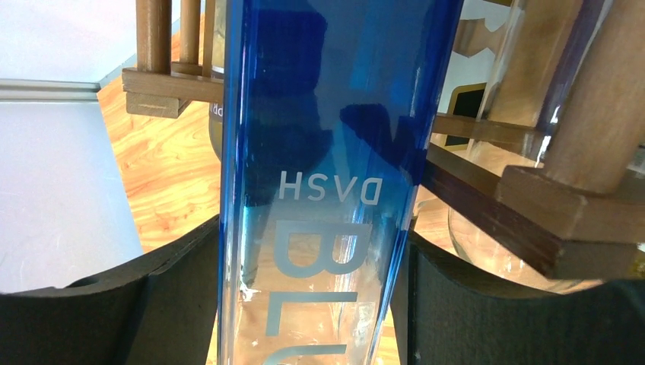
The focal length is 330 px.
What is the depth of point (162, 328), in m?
0.08
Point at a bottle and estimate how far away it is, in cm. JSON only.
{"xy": [337, 64], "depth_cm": 8.4}
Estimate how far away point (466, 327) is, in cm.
6.3
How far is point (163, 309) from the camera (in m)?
0.08
